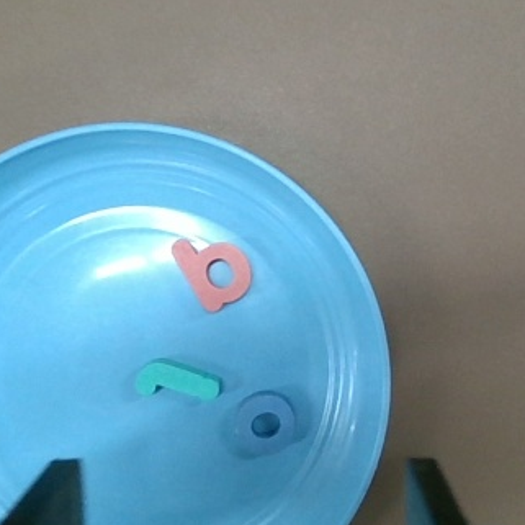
Left or right of the claw is the blue plate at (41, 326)?

left

In gripper-forward terms, how far away is the blue plate from the tips in cm? Just the number.

9.2

by how far is the blue plate above or below the gripper axis in the wrist cam image
(Unit: cm) Just the number. Positive means down.

-1.9

